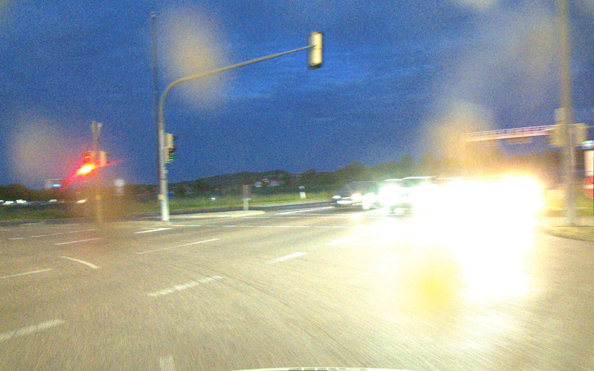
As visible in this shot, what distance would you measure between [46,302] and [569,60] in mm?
14479

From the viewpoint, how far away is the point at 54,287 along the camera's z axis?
7966 mm

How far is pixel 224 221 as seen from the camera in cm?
2039

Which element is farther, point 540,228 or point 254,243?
point 540,228

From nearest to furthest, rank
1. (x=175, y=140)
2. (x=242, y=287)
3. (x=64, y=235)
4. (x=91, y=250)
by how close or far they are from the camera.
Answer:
(x=242, y=287), (x=91, y=250), (x=64, y=235), (x=175, y=140)

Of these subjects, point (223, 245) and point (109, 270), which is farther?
point (223, 245)

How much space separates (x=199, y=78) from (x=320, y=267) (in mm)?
12880

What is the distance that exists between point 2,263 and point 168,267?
3911 millimetres

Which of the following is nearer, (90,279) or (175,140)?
(90,279)

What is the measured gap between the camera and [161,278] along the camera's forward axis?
8.46 metres

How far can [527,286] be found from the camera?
7.06 meters

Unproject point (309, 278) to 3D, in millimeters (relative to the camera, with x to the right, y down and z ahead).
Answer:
(119, 1496, 8183)

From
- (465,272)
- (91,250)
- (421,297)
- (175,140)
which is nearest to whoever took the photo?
(421,297)

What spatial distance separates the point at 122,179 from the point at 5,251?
25012 millimetres

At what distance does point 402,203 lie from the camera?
926 inches

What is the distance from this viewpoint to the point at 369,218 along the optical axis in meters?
20.3

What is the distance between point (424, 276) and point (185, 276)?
3987 mm

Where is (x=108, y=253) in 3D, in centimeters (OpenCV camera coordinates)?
(-460, 160, 1186)

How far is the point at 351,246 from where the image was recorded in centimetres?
1199

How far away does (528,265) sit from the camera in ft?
28.8

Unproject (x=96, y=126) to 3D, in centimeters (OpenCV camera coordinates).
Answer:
(-845, -218, 2056)

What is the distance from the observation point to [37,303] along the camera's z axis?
6893 mm

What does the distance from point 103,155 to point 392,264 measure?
1522cm
